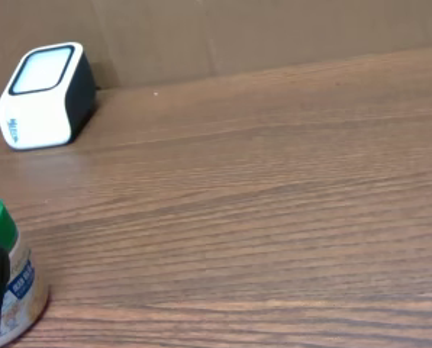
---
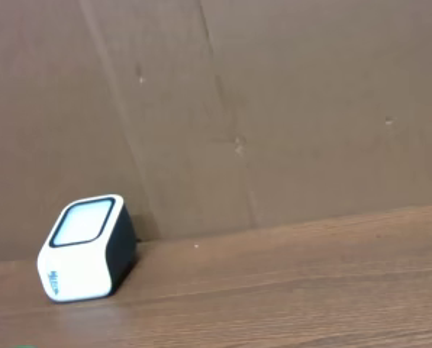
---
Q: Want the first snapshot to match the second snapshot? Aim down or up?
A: Up.
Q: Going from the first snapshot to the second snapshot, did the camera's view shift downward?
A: No.
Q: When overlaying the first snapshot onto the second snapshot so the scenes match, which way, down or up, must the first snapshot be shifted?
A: Down.
